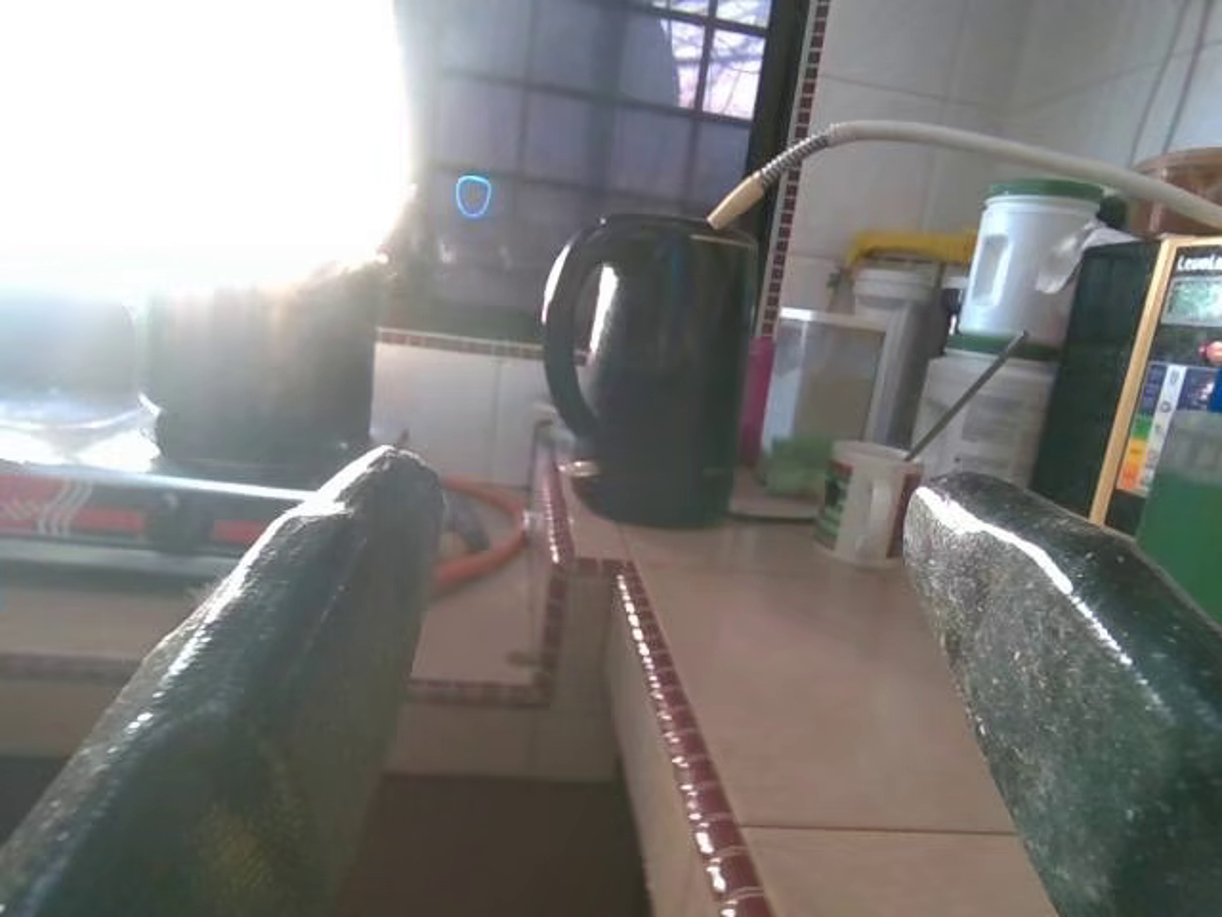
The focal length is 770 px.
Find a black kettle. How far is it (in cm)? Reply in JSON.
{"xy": [657, 373], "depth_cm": 63.4}
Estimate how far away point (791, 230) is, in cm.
104.7
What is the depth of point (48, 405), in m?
0.81
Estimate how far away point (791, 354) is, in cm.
81.5
